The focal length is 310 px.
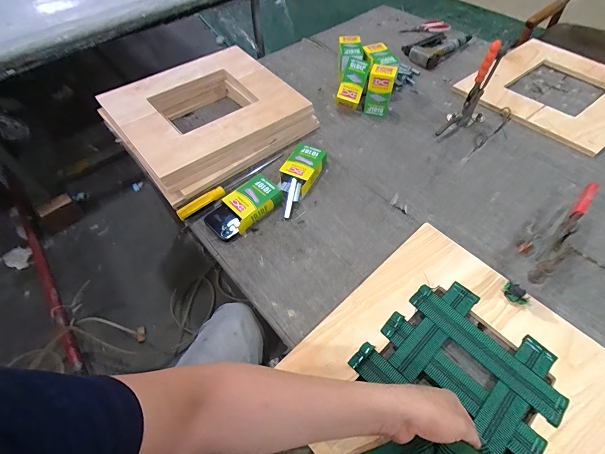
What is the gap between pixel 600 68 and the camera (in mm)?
960

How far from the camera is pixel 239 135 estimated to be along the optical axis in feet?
2.391

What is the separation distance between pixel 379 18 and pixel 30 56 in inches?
47.52

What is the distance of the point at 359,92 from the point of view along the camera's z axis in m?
0.856

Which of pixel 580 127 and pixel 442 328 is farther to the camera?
pixel 580 127

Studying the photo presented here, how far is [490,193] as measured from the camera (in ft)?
2.329

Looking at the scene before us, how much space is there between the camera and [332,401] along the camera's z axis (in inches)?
14.09

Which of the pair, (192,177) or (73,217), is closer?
(192,177)

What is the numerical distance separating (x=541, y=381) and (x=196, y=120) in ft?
3.102

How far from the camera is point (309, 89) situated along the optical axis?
0.959 meters

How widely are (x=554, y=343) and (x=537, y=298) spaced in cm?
8.5

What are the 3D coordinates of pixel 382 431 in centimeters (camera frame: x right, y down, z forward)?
(9.4, 24.0, 36.7)

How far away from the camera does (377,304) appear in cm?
54.3

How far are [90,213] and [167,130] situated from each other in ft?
2.925

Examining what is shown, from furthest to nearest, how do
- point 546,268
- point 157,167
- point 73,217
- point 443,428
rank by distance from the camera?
point 73,217 → point 157,167 → point 546,268 → point 443,428

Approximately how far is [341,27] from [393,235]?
954 millimetres

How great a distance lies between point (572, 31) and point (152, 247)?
6.528 ft

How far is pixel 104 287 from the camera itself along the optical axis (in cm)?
119.8

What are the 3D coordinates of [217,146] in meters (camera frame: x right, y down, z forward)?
(-0.191, -0.182, 0.699)

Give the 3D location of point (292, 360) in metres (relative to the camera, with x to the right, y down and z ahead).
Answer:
(-0.016, 0.211, 0.493)

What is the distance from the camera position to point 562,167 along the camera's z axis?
0.744 meters

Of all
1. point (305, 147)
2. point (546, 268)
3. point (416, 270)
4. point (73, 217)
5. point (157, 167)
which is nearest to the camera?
point (546, 268)
